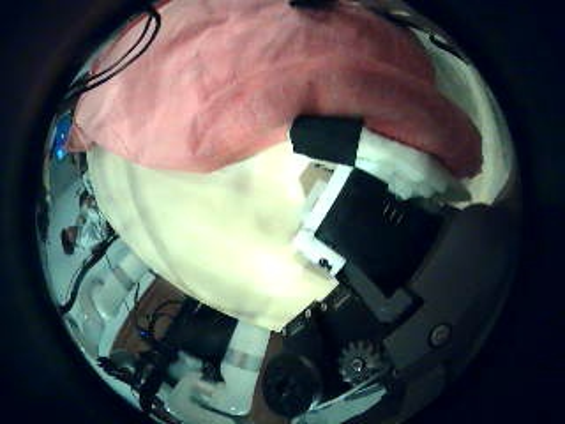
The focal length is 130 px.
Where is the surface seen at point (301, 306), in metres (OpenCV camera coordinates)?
(0.027, 0.117, 0.136)

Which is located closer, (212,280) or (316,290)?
(316,290)

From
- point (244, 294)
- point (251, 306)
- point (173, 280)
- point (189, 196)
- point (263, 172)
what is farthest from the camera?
point (173, 280)

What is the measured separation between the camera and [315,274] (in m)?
0.10

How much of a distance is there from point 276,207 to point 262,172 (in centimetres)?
2.1

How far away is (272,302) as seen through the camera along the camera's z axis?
0.474 ft

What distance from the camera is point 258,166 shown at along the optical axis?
6.5 centimetres

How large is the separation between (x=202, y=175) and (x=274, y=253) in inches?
2.84

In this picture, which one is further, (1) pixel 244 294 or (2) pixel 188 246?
(1) pixel 244 294

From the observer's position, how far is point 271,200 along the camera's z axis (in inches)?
2.87

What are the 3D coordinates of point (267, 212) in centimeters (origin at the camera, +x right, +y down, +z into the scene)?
(-0.6, 0.3, 7.7)

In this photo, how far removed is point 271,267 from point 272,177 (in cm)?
7.5

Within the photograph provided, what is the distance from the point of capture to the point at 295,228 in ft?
0.26

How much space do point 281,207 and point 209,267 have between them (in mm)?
120

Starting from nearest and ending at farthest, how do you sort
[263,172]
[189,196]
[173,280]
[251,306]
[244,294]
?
[263,172] → [189,196] → [244,294] → [251,306] → [173,280]

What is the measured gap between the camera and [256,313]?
0.611 ft

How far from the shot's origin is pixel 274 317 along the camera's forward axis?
0.18m

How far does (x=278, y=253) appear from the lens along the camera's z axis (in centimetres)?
9.3

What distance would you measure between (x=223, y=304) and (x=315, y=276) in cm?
21.3

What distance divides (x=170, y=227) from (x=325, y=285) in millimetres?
161

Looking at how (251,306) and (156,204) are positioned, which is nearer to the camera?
(156,204)

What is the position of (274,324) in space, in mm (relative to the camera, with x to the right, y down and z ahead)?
(-8, 224, 206)

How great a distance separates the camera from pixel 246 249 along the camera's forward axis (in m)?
0.10
